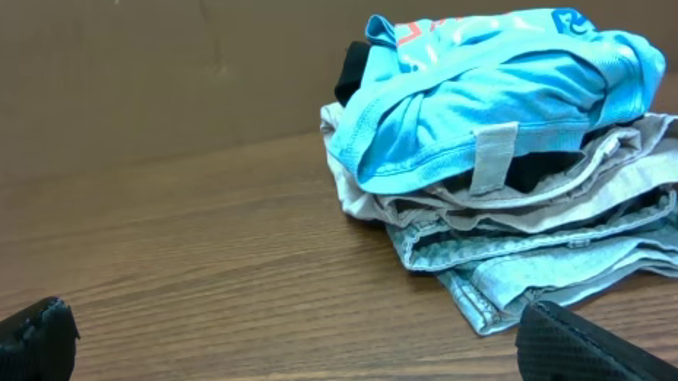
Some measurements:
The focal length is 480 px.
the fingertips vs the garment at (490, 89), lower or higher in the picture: lower
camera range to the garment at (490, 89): 30.0 centimetres
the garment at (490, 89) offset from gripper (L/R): 12.2 centimetres to the right
